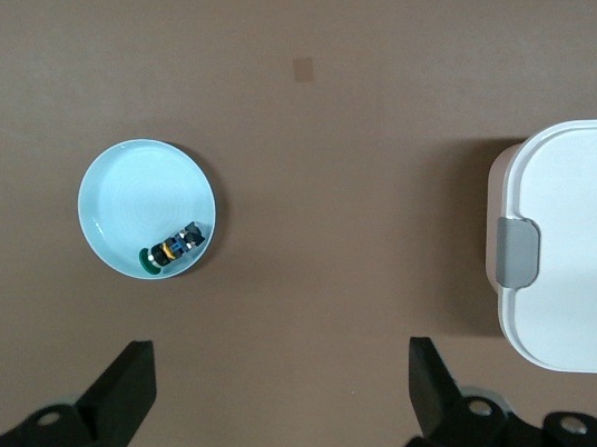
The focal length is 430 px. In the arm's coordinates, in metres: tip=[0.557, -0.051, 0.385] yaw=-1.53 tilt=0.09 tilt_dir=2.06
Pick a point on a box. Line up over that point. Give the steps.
Box: pixel (586, 246)
Going straight down, the gripper lands at: (330, 193)
Gap right in the image ≈ 0.236 m
Gap up in the image ≈ -0.027 m
Image right, in the arm's axes = (cos(yaw), sin(yaw)) = (cos(-1.53), sin(-1.53)) = (0.041, -0.999)
Image up, in the arm's axes = (-sin(yaw), cos(yaw)) = (0.999, 0.041)
Move = gap right × image right + gap up × image up = 0.236 × (0.041, -0.999) + (-0.027) × (0.999, 0.041) = (-0.017, -0.237) m
Target = tip + move = (0.557, -0.051) + (-0.017, -0.237) = (0.540, -0.288) m
Distance to move = √((-0.017)² + (-0.237)²) = 0.238 m
Lined up already (within 0.02 m)? 0.238 ≥ 0.02, so no
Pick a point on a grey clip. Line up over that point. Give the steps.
Grey clip: pixel (517, 250)
Going straight down, the gripper lands at: (330, 193)
Gap right in the image ≈ 0.174 m
Gap up in the image ≈ -0.030 m
Image right, in the arm's axes = (cos(yaw), sin(yaw)) = (cos(-1.53), sin(-1.53)) = (0.041, -0.999)
Image up, in the arm's axes = (-sin(yaw), cos(yaw)) = (0.999, 0.041)
Move = gap right × image right + gap up × image up = 0.174 × (0.041, -0.999) + (-0.030) × (0.999, 0.041) = (-0.023, -0.175) m
Target = tip + move = (0.557, -0.051) + (-0.023, -0.175) = (0.534, -0.226) m
Distance to move = √((-0.023)² + (-0.175)²) = 0.177 m
Lined up already (within 0.02 m)? 0.177 ≥ 0.02, so no
